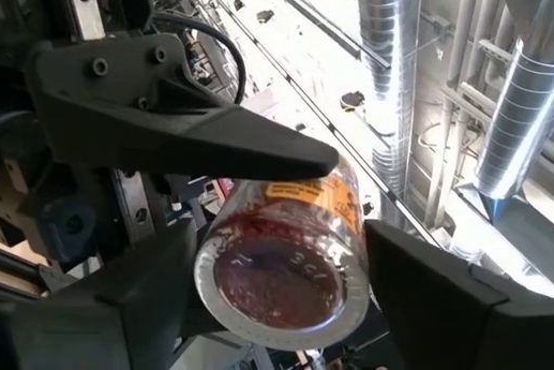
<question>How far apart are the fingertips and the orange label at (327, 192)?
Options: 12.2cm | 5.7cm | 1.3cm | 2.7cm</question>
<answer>2.7cm</answer>
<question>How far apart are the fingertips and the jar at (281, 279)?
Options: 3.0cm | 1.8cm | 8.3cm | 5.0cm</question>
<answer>3.0cm</answer>
